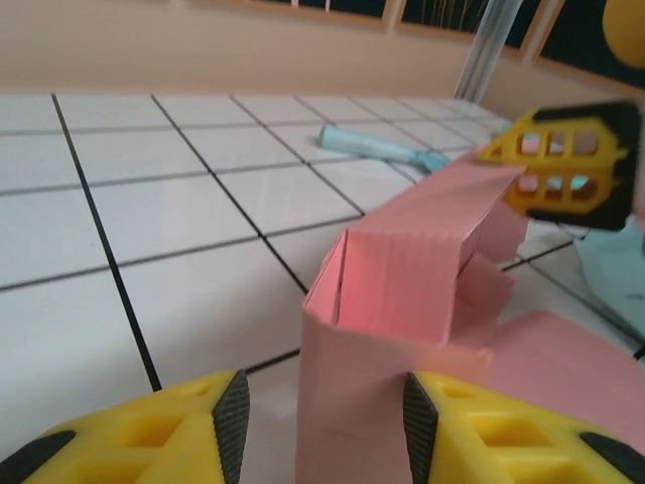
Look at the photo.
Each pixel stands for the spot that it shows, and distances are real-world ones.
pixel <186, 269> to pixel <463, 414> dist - 21.1cm
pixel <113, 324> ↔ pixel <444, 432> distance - 19.0cm
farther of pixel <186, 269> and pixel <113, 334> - pixel <186, 269>
